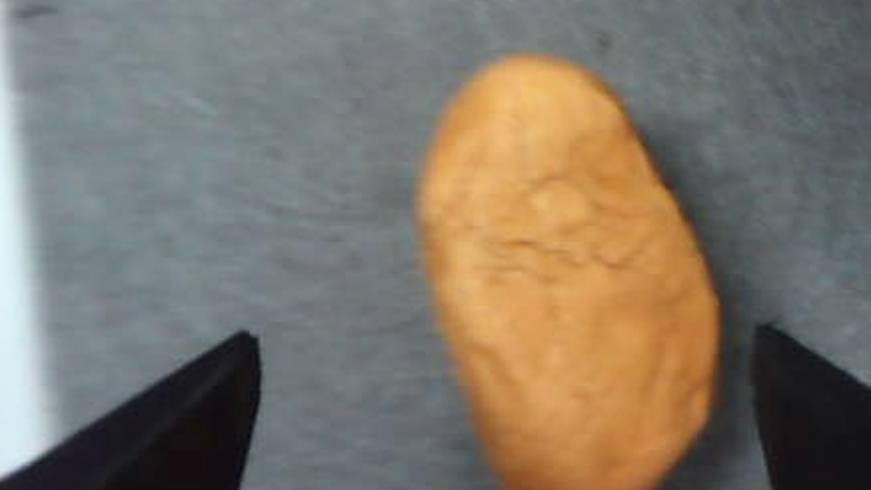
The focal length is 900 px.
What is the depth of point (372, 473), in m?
0.191
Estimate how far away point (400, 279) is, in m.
0.205
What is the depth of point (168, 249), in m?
0.206
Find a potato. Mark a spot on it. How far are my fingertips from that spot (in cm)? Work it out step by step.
Where the fingertips would meet: pixel (512, 359), depth ~ 12.3 cm
Potato: pixel (570, 283), depth ~ 16.0 cm
Ahead = object depth - fingertip depth = 16.0 - 12.3 = 3.7 cm
Right of the fingertips ~ 1.1 cm
Down from the fingertips ~ -0.5 cm
Total distance = sqrt(ahead**2 + right**2 + down**2) = sqrt(3.7**2 + 1.1**2 + (-0.5)**2) = 3.9 cm
